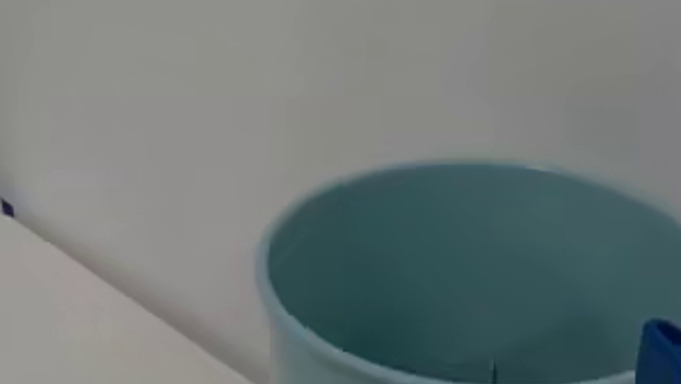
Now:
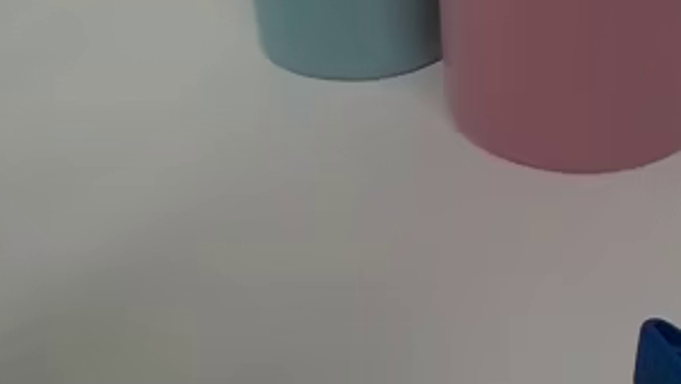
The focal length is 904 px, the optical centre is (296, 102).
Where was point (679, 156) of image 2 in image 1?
out of view
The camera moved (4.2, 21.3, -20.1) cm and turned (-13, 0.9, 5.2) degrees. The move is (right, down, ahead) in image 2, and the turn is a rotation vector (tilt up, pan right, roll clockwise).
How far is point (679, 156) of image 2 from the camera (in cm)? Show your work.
Same point in image 1: out of view, so can't triangulate
Depth ~ 48.7 cm
